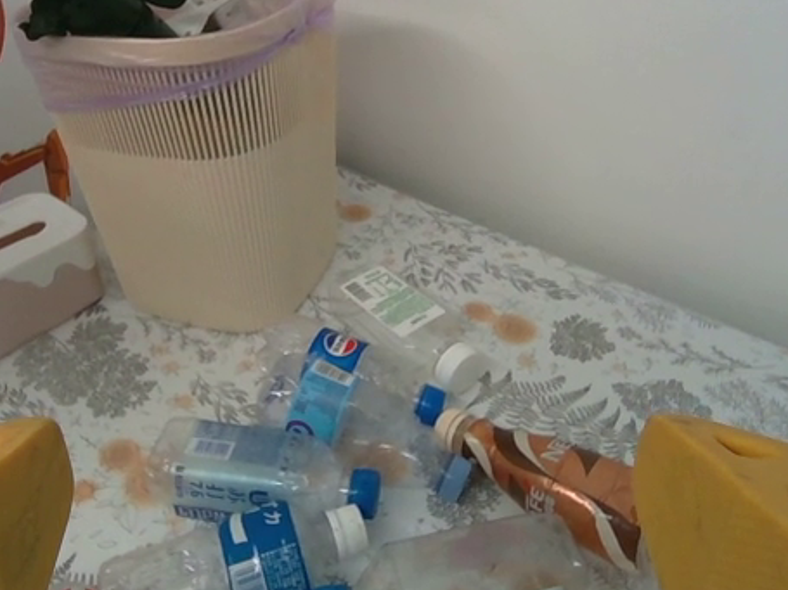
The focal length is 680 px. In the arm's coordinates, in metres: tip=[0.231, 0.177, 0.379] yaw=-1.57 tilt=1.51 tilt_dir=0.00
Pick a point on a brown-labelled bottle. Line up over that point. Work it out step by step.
Brown-labelled bottle: at (555, 473)
Going straight down, the gripper lands: below the picture
Gap right in the picture ≈ 0.122 m
Gap up in the picture ≈ 0.233 m
Picture right, in the arm's axes = (cos(yaw), sin(yaw)) = (cos(-1.57), sin(-1.57)) = (0.001, -1.000)
Picture up, in the arm's axes = (-sin(yaw), cos(yaw)) = (1.000, 0.001)
Move = gap right × picture right + gap up × picture up = 0.122 × (0.001, -1.000) + 0.233 × (1.000, 0.001) = (0.233, -0.122) m
New position = tip + move = (0.231, 0.177) + (0.233, -0.122) = (0.464, 0.055) m
Distance to move = √(0.233² + (-0.122)²) = 0.263 m
Lined up before the move (within 0.02 m)? 0.263 ≥ 0.02, so no
